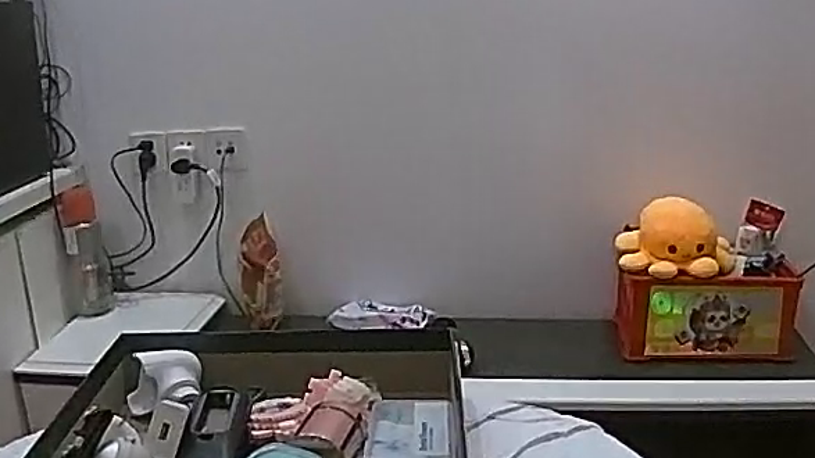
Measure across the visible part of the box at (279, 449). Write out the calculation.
Actual size ≈ 29.2 cm
Edges: (27, 455), (464, 445)
Size in the image = √((464 − 27)² + (455 − 445)²) = 437 px
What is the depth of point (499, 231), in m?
1.655
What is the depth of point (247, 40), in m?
1.615
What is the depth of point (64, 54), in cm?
168.1
